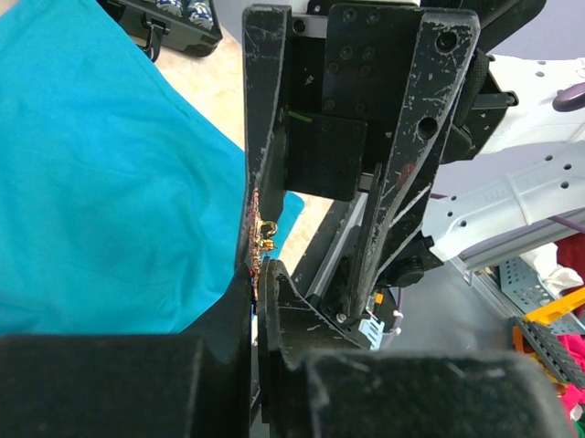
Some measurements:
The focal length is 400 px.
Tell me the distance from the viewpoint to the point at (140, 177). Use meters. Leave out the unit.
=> 0.449
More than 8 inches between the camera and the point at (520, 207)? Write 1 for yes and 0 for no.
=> 1
